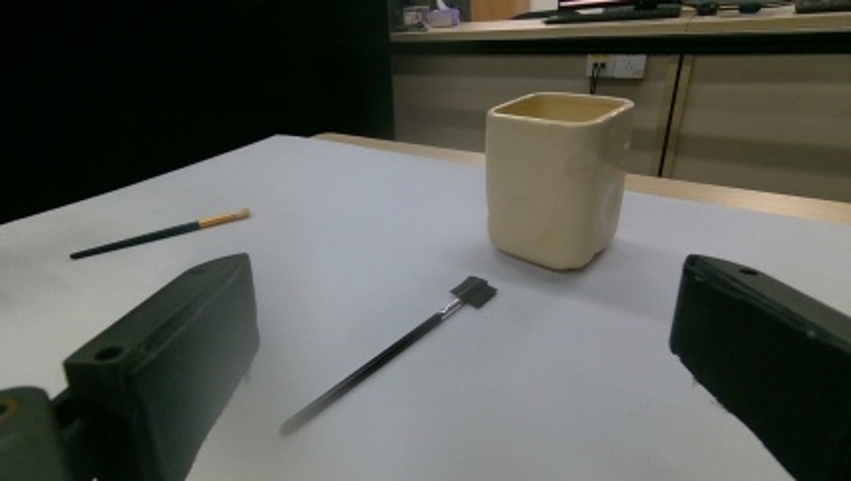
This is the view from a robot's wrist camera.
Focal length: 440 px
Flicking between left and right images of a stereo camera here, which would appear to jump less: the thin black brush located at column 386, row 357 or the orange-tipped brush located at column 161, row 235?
the orange-tipped brush
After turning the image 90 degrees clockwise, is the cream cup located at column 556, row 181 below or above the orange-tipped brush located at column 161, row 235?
below
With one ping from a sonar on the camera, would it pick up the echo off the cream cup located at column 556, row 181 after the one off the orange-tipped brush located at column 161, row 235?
no
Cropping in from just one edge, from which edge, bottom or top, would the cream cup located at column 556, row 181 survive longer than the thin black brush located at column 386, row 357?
bottom
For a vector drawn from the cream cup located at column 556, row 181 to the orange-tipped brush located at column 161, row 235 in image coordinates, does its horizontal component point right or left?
left
